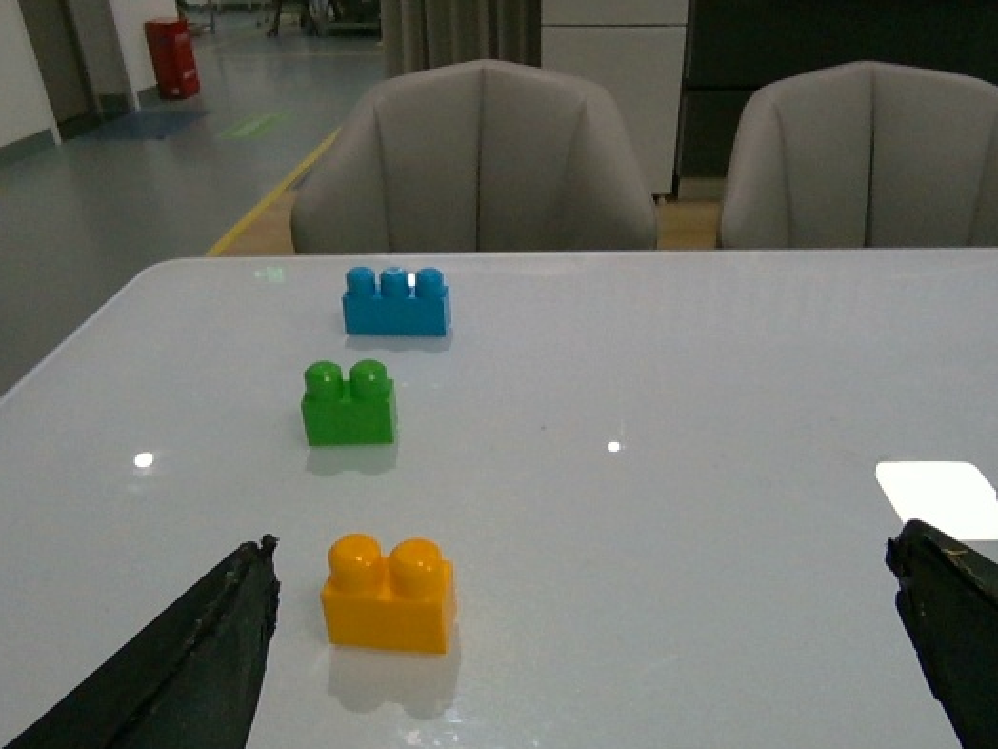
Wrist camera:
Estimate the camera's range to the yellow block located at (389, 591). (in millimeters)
379 millimetres
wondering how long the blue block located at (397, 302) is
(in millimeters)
97 millimetres
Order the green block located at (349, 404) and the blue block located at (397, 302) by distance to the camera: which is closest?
The green block
